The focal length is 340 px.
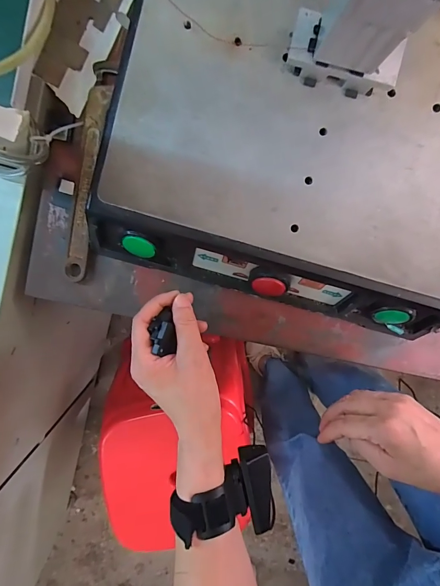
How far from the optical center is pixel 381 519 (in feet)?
1.72

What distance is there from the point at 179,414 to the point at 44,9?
1.280ft

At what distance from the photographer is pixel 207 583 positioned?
0.28 meters

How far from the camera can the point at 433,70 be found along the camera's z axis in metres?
0.31

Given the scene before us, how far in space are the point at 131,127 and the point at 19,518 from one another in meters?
0.67

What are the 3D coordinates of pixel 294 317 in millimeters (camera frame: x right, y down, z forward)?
(92, 30, 420)

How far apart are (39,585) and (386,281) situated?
54.07 inches

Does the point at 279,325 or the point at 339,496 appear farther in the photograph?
the point at 339,496

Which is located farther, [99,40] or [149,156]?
[99,40]

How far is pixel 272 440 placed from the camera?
787mm

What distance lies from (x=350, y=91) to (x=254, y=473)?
35.5cm

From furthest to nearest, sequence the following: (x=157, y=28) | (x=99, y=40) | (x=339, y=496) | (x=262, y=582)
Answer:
(x=262, y=582) > (x=339, y=496) > (x=99, y=40) > (x=157, y=28)

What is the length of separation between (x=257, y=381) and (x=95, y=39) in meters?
0.91

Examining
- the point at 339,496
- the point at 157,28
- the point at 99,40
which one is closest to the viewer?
the point at 157,28

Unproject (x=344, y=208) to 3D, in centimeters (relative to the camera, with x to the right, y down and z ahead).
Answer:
(11.6, -7.9, 32.0)

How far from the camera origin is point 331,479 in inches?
23.31

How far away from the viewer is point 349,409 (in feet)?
1.12

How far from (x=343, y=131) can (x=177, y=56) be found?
162 mm

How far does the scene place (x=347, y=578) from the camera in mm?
436

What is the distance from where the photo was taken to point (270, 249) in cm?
32.5

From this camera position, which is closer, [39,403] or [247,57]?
[247,57]

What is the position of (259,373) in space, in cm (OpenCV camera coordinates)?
(12.1, 24.5, 104.1)

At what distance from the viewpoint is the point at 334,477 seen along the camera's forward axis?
0.60 metres
